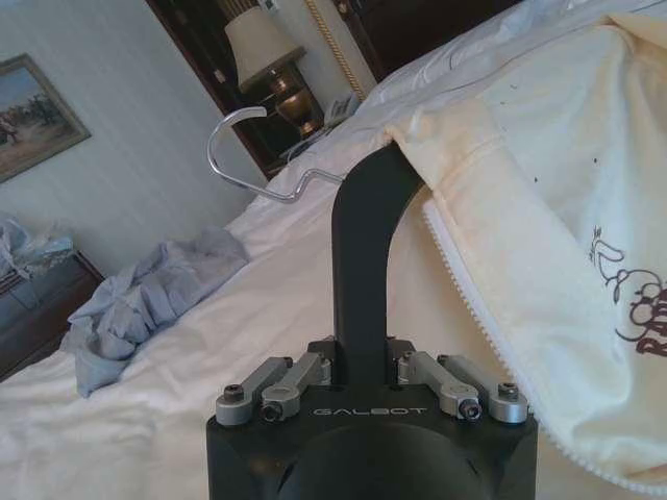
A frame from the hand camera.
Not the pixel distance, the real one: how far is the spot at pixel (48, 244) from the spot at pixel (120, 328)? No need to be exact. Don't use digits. two hundred five centimetres
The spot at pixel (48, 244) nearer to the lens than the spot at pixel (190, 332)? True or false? false
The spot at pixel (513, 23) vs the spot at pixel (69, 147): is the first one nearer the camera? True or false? true
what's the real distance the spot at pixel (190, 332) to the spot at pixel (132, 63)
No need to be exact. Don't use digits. three hundred thirteen centimetres
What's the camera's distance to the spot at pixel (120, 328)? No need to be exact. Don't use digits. seventy-five centimetres
